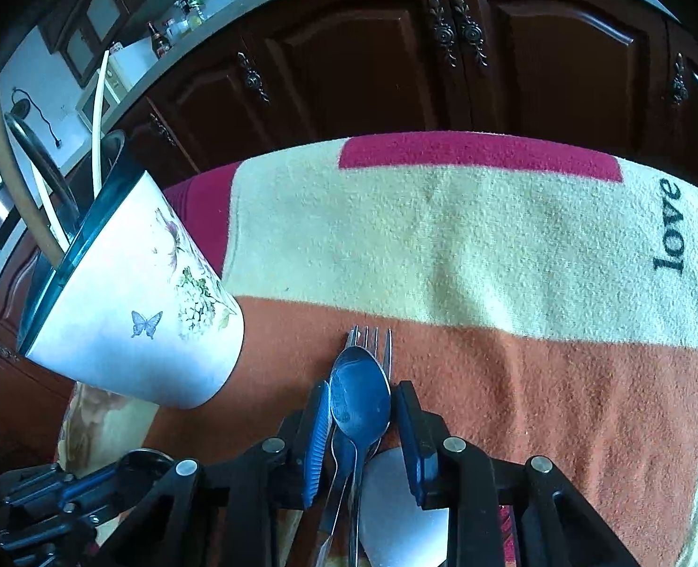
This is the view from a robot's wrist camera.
Question: So which is further, the white spoon @ <401, 523> or the fork @ <376, 336>?
Answer: the fork

Question: What is the distance between the camera and the spot at pixel <180, 396> in millimetres? No need to be exact.
Answer: approx. 137 mm

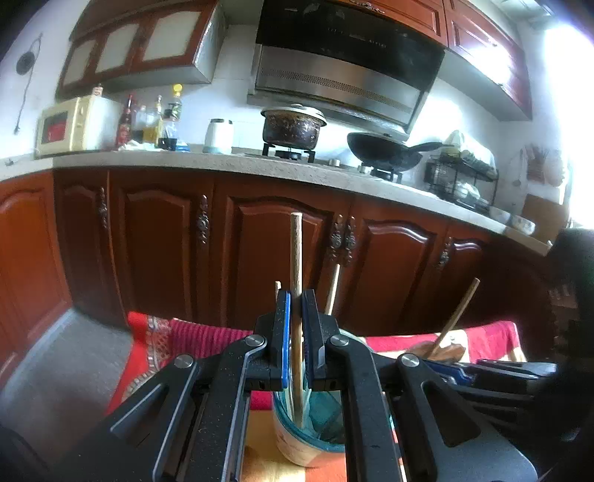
Question: So which is further, the spot at pixel <176, 267> or the spot at pixel <293, 167>?
Answer: the spot at pixel <176, 267>

Question: What is the distance between the camera and the spot at pixel <210, 332> in millimetres? No need to be exact.
Answer: approx. 294 mm

